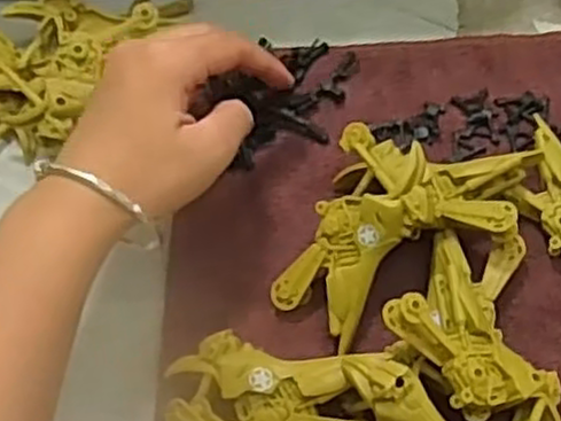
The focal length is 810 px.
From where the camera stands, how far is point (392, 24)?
1.597 feet

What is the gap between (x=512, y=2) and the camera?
0.473 metres

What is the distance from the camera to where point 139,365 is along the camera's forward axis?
1.398ft

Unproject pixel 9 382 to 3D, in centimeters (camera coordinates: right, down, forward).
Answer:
(-10.1, 6.6, 32.0)

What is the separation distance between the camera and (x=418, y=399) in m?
0.337

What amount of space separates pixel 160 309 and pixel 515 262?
0.186m

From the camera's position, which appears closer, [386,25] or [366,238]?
[366,238]

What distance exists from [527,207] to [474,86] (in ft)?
0.276

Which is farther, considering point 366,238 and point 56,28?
point 56,28

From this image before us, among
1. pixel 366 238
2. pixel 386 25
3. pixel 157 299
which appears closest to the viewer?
pixel 366 238

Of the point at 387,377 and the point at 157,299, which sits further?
the point at 157,299

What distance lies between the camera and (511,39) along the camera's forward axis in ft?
1.493

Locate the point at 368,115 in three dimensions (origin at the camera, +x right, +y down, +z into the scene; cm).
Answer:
(5.0, -5.2, 45.5)

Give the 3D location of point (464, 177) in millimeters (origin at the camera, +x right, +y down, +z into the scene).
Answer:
(90, -17, 395)

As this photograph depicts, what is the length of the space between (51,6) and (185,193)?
0.181 meters

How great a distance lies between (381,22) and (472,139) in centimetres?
10.0

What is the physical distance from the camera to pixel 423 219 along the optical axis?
1.225 feet

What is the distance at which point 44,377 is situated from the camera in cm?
33.3

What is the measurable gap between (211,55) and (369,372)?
0.156 m

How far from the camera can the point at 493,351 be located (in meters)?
0.355

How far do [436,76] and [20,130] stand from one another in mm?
234

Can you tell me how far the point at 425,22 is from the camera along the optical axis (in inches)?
18.99

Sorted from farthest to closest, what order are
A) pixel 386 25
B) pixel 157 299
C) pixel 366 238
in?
pixel 386 25, pixel 157 299, pixel 366 238
